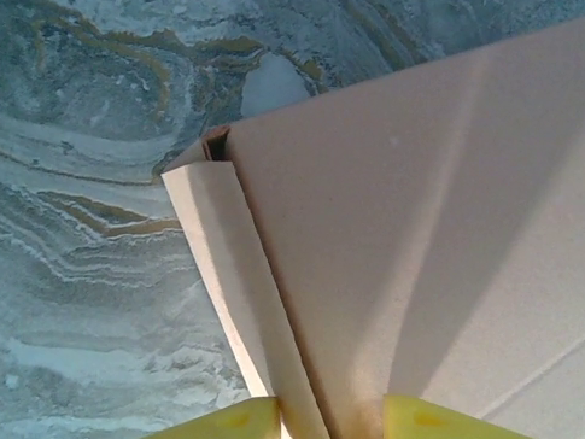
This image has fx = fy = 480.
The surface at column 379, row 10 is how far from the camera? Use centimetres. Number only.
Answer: 13.8
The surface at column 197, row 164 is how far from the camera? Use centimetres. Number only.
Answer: 7.7
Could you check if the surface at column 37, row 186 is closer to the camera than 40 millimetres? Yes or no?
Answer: No
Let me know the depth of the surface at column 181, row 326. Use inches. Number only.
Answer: 4.5
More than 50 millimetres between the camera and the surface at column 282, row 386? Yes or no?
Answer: Yes
